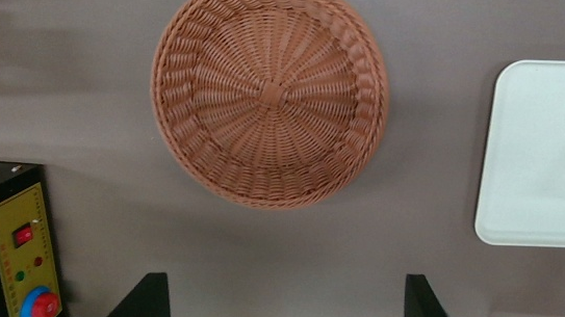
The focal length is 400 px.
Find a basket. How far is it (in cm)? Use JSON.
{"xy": [270, 87], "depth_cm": 52.8}
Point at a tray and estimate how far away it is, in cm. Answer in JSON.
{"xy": [554, 106], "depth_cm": 52.9}
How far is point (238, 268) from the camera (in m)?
0.64
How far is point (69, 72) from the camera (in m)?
0.55
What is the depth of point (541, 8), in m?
0.50
